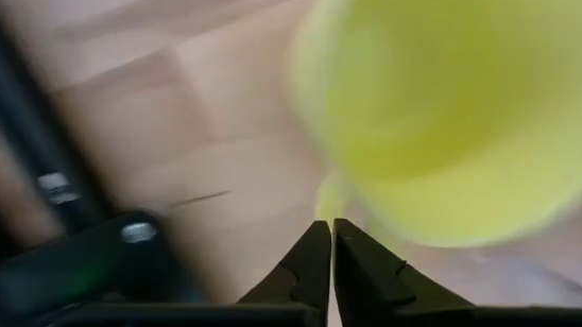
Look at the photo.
The point at (x=100, y=273) lies at roughly 15.8 centimetres from the camera.
The range from the camera to the point at (x=567, y=281) is 22.5 centimetres.
The point at (x=427, y=45) appears at a camera distance of 16.1 centimetres.
In this photo, of the point at (x=120, y=159) and the point at (x=10, y=97), the more distant one is the point at (x=120, y=159).
In the comparison between the point at (x=303, y=151) and the point at (x=540, y=51), the closer to the camera is the point at (x=540, y=51).
